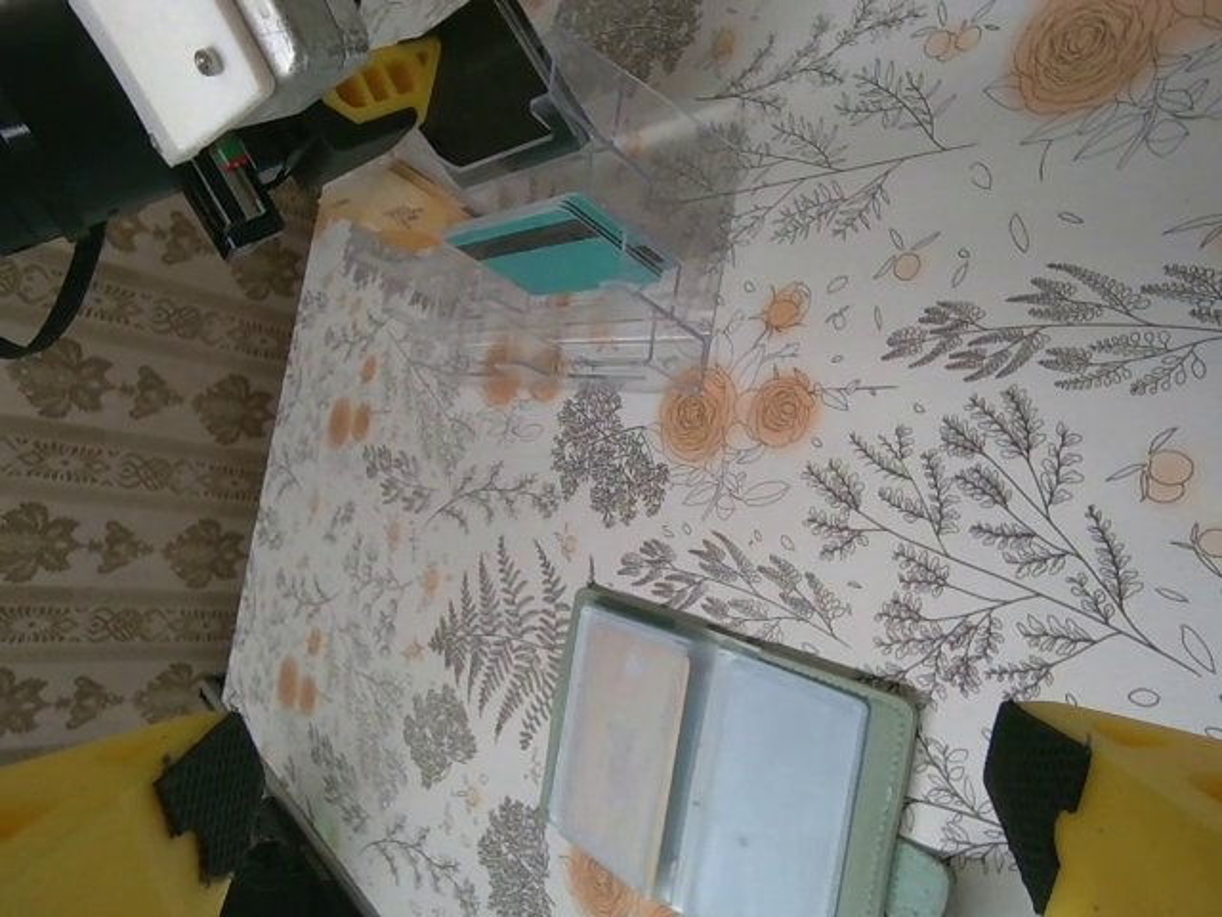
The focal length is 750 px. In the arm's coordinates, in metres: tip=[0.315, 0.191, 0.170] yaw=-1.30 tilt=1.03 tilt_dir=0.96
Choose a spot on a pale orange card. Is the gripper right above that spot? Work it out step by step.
Pale orange card: at (631, 746)
Spot straight below the gripper: (1049, 696)
Gap right in the picture: about -0.148 m
Gap up in the picture: about -0.018 m
Picture right, in the arm's axes = (cos(yaw), sin(yaw)) = (cos(-1.30), sin(-1.30)) = (0.267, -0.964)
Picture up, in the arm's axes = (-sin(yaw), cos(yaw)) = (0.964, 0.267)
Move = gap right * picture right + gap up * picture up = -0.148 * (0.267, -0.964) + (-0.018) * (0.964, 0.267) = (-0.057, 0.138) m
Target = tip + move = (0.315, 0.191) + (-0.057, 0.138) = (0.258, 0.329) m
Distance to move = sqrt((-0.057)^2 + 0.138^2) = 0.149 m
Lined up (within 0.02 m)? 0.149 >= 0.02, so no
